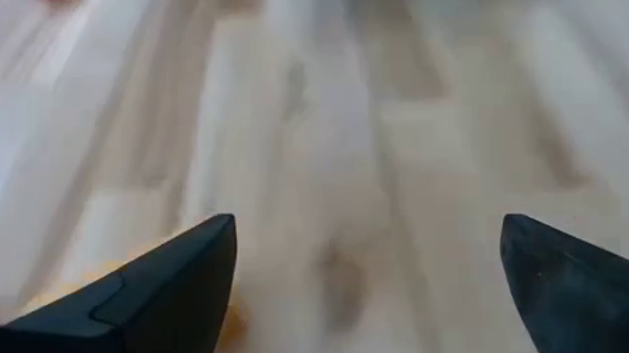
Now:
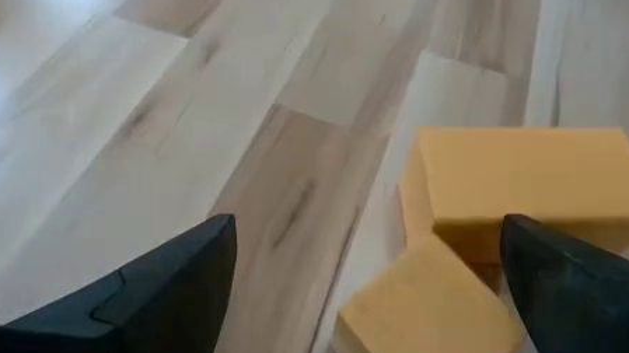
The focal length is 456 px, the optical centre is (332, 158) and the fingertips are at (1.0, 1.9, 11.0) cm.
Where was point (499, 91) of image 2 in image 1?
[158, 206]
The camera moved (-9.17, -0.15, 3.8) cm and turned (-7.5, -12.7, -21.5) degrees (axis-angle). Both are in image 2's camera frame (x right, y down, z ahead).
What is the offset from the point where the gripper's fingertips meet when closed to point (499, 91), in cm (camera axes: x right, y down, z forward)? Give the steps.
Match in image 1: (158, 206)
Lens distortion: small
With the camera's turn undone = (158, 206) rotated by (7.5, 12.7, 21.5) degrees = (270, 101)
Shift in x = 270 - 499 = -229 px
Pixels from centre = 270 - 332 = -62 px
Depth = (focal length × move right - pixels from centre × move ahead) / shift = (456 × (-9.17) - (-62) × 3.8) / (-229) = (-4181.52 - (-235.6)) / (-229) = -3945.92 / (-229) = 17.2 cm
Right of the camera = (x - centre x) × depth / focal length = (499 - 332) × 17.2 / 456 = 6.3 cm
Down from the camera = (y - centre y) × depth / focal length = (91 - 158) × 17.2 / 456 = -2.5 cm
Offset = (right, down, depth) - fingertips = (6.3, -2.5, 17.2) - (1.0, 1.9, 11.0) = (5.3, -4.4, 6.2) cm
If I closed now, would that point be between the fingertips? no
